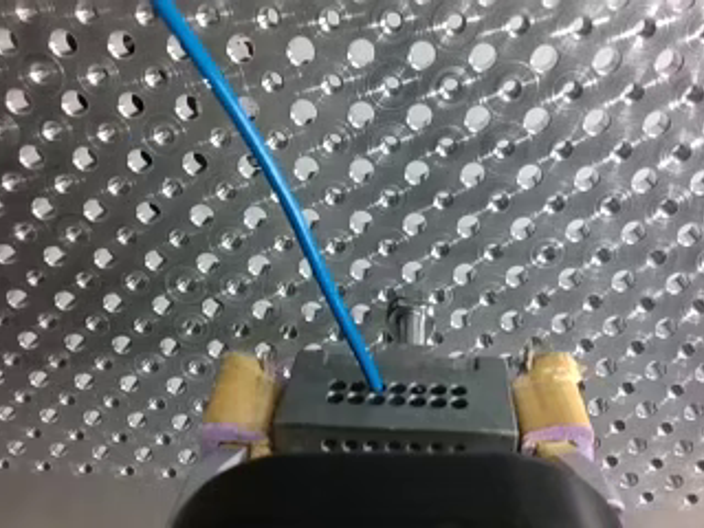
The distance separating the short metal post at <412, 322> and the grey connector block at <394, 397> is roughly 134 millimeters.
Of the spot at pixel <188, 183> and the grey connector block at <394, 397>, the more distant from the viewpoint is the spot at pixel <188, 183>.
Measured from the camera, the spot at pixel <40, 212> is 259 millimeters away.
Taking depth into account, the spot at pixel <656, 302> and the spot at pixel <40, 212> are 236 millimeters apart.
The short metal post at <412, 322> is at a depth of 255 millimeters.
